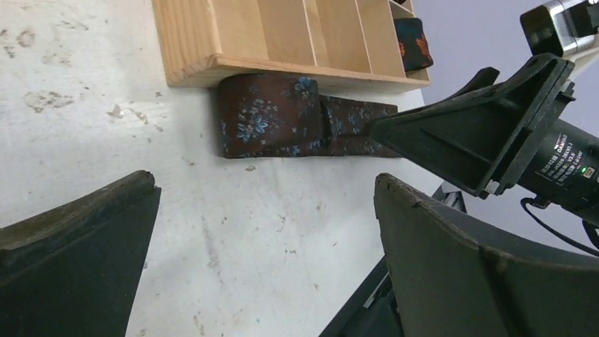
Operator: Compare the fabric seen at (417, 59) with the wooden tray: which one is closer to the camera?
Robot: wooden tray
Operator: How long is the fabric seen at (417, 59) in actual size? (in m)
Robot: 0.068
